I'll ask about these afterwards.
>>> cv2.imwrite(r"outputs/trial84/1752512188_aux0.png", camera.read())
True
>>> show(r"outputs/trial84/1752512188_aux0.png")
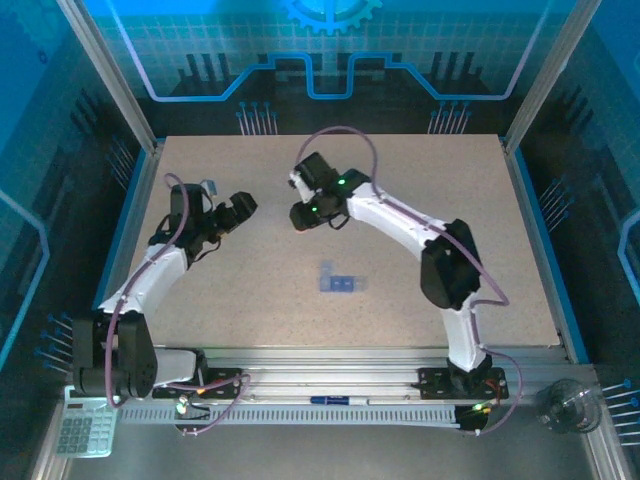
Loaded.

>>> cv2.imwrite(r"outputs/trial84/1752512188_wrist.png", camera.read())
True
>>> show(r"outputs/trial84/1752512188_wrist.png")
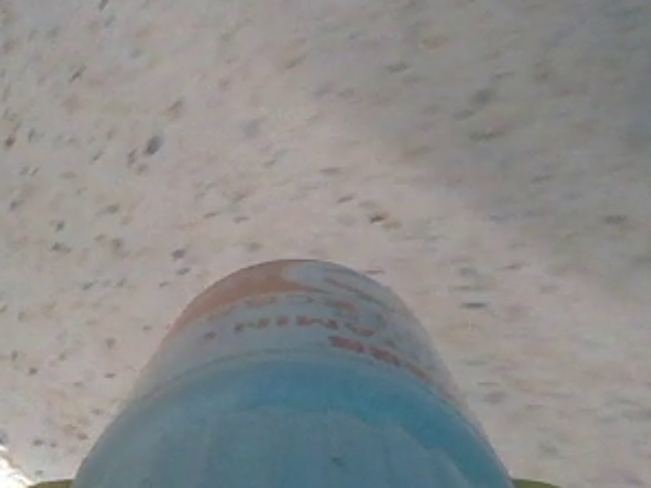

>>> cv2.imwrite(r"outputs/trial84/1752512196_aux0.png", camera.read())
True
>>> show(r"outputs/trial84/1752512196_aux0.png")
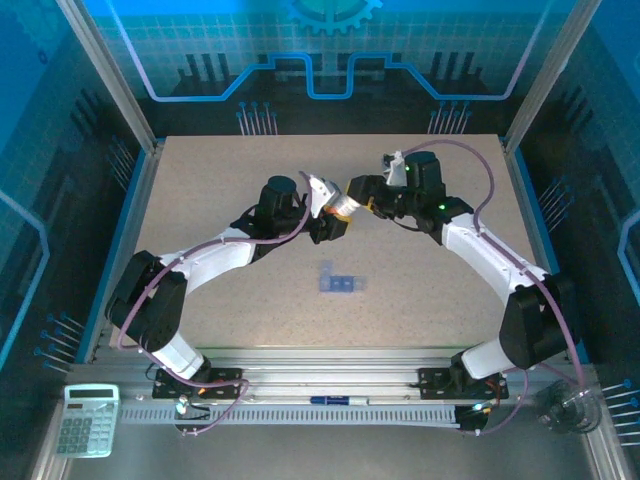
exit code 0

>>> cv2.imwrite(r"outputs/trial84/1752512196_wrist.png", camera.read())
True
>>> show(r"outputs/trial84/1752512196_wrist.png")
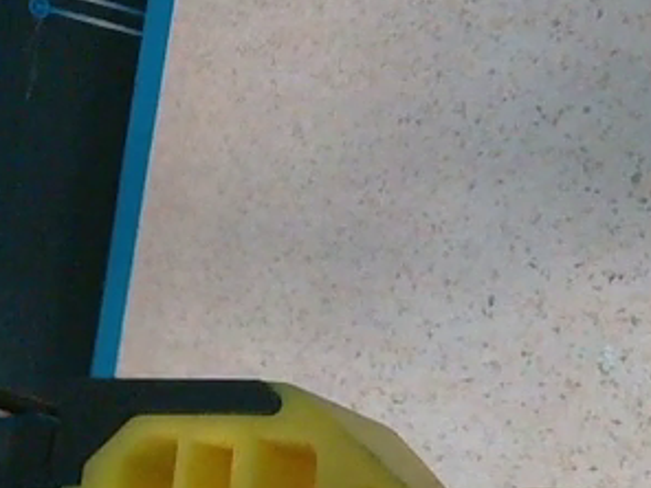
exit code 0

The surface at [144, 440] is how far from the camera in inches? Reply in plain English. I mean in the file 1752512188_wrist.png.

Relative to the camera, the surface at [144, 440] sits at a depth of 2.6 inches.

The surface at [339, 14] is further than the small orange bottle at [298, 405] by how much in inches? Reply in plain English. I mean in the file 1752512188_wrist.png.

The extra depth of the surface at [339, 14] over the small orange bottle at [298, 405] is 6.0 inches.

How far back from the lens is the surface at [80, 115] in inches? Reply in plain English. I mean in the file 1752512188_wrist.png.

The distance between the lens and the surface at [80, 115] is 9.0 inches.

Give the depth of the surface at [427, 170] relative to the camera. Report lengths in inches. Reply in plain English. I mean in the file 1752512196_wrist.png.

The surface at [427, 170] sits 17.0 inches from the camera.

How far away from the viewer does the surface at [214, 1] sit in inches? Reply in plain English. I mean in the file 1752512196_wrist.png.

As far as I can tell, the surface at [214, 1] is 25.5 inches from the camera.

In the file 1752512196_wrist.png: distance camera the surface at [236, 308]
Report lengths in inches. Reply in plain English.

The camera depth at the surface at [236, 308] is 22.2 inches.

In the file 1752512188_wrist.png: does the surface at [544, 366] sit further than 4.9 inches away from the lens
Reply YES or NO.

YES

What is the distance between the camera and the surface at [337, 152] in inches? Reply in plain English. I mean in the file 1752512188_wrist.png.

Looking through the camera, the surface at [337, 152] is about 8.6 inches away.

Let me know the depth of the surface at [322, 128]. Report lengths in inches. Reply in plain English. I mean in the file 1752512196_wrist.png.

As far as I can tell, the surface at [322, 128] is 20.1 inches from the camera.

